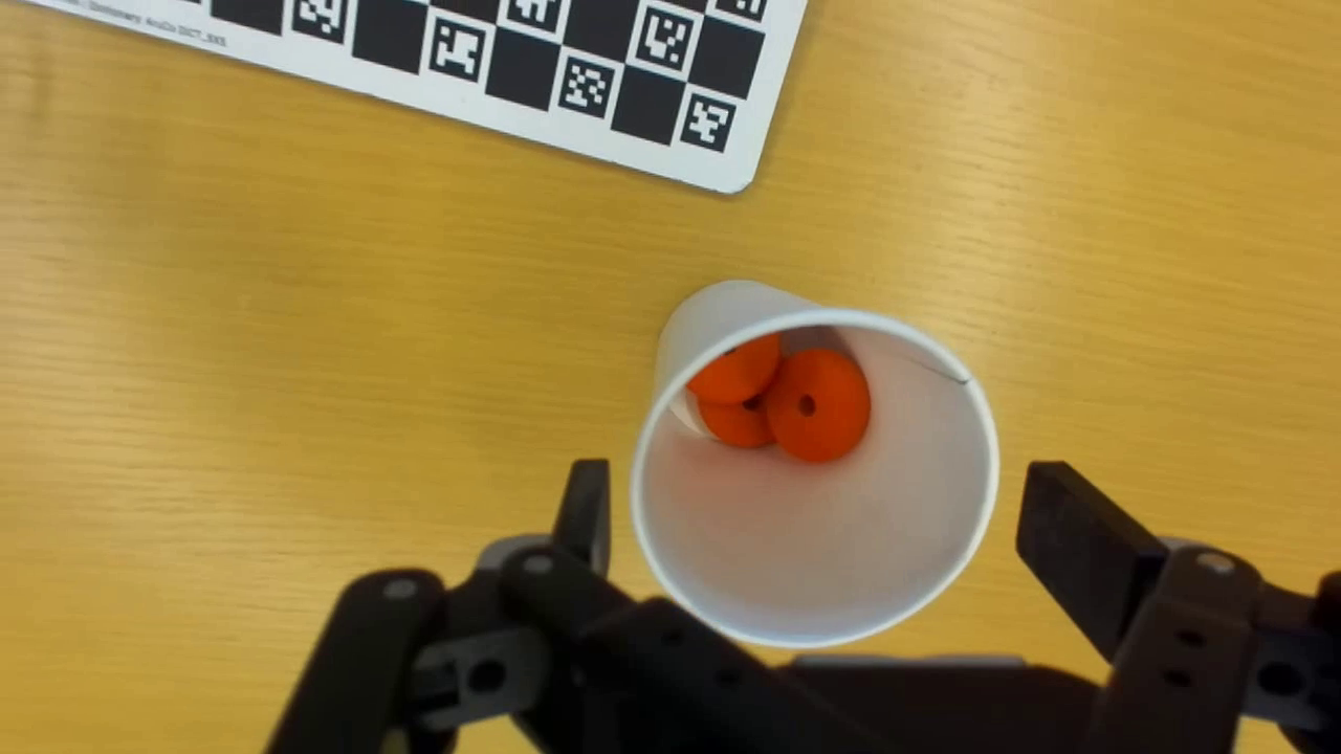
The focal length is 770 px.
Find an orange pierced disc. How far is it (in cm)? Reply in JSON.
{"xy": [733, 420], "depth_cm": 27.1}
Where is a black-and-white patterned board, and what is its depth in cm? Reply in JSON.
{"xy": [635, 82], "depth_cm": 24.2}
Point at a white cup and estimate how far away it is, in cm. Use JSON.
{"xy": [803, 551], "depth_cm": 22.1}
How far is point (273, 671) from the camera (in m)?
0.311
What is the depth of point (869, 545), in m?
0.213
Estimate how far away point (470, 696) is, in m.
0.113
